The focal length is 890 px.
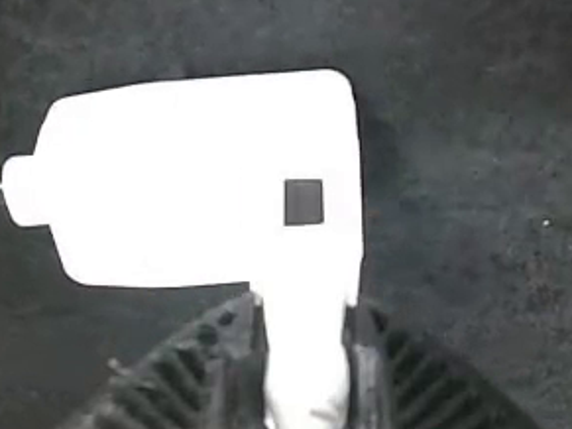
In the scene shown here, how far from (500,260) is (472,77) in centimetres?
4.0

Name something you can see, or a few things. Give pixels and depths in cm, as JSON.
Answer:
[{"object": "white outlet socket", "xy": [201, 183], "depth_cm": 13.6}, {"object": "white two-prong plug", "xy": [303, 426], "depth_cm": 12.2}]

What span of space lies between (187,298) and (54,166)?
4.3 centimetres

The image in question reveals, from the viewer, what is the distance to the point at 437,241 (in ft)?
0.533

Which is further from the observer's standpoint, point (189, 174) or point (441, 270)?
point (441, 270)

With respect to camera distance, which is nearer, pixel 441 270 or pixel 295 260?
pixel 295 260

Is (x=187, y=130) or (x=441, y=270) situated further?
(x=441, y=270)

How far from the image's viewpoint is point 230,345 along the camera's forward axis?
0.394 ft

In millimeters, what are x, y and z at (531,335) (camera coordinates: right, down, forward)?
(50, 24, 177)

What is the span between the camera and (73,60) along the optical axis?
5.57 inches

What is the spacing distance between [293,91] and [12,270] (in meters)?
0.066

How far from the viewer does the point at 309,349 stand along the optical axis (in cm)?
12.6

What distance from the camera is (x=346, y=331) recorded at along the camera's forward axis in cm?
13.0

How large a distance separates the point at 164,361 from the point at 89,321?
0.065 meters

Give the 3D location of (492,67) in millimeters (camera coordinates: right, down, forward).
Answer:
(33, -23, 140)

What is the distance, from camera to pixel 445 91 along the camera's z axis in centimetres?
14.3

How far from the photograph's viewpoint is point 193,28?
137mm

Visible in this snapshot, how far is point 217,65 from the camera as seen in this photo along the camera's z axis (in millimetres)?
142
